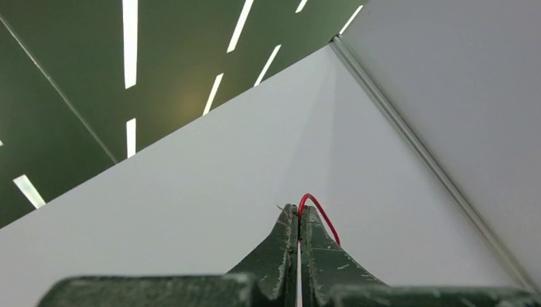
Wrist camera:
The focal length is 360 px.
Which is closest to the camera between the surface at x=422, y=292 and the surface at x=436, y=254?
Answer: the surface at x=422, y=292
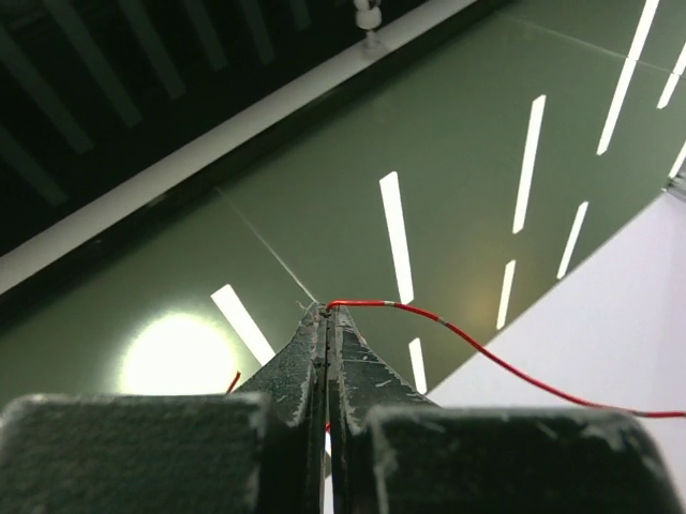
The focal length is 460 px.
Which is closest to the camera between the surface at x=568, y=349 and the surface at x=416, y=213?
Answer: the surface at x=568, y=349
